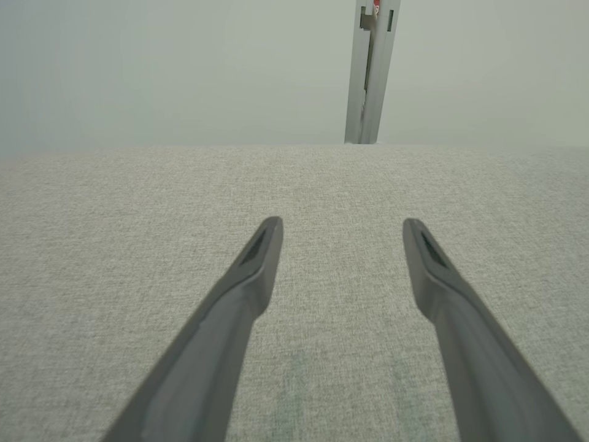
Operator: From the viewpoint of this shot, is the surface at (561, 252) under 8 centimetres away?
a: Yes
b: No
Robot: b
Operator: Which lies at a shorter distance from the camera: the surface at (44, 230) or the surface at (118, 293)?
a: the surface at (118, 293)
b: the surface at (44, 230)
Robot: a
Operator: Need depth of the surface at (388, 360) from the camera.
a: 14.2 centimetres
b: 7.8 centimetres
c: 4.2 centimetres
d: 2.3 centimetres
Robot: a
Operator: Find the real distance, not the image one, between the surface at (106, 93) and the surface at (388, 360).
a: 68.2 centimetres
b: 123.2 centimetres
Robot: a
